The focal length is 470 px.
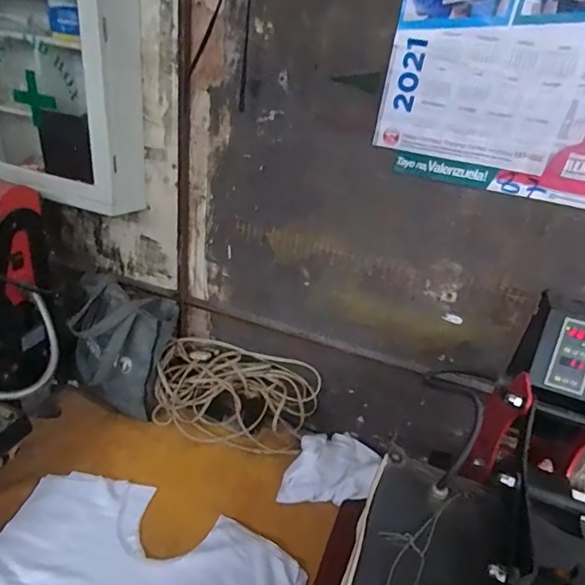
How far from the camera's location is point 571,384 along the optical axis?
2.138 feet

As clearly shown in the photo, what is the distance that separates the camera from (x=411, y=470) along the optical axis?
63.9 cm

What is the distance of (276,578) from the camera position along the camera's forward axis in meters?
0.753

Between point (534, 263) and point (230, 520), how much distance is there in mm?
708

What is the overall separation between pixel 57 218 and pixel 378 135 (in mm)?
755

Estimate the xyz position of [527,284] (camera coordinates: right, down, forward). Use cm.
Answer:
(40.5, -1.2, 83.2)

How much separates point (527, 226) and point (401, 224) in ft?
0.659

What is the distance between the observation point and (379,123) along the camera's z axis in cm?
78.9

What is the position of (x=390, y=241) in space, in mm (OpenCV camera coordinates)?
(177, -92, 872)

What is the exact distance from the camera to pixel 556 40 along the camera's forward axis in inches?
26.94

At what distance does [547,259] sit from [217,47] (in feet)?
2.173

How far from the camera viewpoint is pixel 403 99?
30.11 inches

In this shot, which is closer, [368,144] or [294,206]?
[368,144]

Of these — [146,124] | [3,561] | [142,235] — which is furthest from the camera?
[142,235]

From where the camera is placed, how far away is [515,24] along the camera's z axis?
0.689 m

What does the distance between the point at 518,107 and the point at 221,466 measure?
0.829 m

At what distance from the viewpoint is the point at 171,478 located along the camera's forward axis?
904 mm

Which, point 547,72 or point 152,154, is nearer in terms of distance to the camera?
point 547,72

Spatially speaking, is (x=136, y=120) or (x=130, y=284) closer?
(x=136, y=120)

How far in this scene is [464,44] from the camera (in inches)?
28.10

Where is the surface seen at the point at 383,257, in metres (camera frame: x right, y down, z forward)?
(0.169, -0.062, 0.890)

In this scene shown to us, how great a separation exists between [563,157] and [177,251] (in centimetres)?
73.0

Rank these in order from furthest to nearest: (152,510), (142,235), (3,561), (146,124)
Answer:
(142,235), (146,124), (152,510), (3,561)
